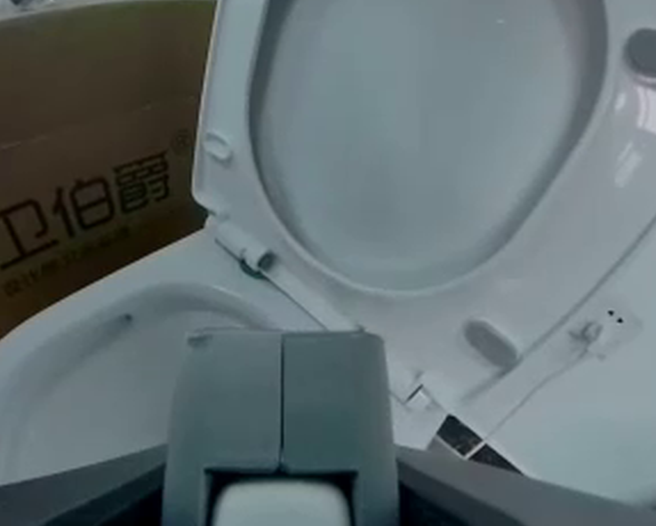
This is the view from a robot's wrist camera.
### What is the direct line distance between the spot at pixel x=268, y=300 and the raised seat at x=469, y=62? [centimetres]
approx. 29.4 cm

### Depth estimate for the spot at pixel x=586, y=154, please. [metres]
approx. 0.162 m

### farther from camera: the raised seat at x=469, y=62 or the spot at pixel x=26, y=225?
the spot at pixel x=26, y=225

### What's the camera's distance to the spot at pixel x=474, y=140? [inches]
approx. 8.4 in

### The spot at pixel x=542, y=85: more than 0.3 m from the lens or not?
no

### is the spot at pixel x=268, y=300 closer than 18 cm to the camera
no

